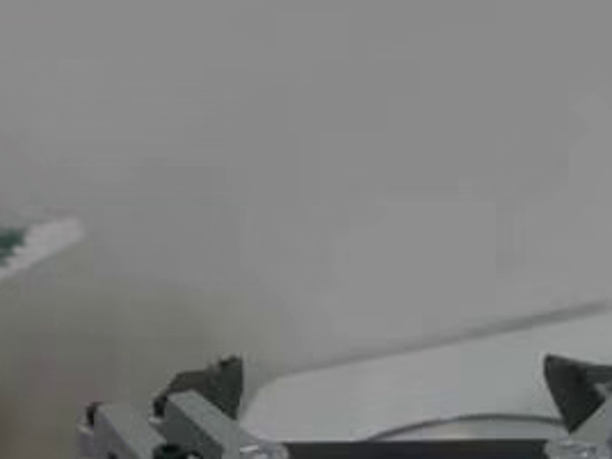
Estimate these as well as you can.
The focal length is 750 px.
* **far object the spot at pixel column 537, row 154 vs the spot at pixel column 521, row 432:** the spot at pixel column 537, row 154
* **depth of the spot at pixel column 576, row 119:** 0.625 metres
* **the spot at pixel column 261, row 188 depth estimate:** 0.704 metres
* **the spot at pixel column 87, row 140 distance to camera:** 0.729 metres
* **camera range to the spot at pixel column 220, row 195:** 0.715 metres
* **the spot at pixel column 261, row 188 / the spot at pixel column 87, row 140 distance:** 0.175 metres
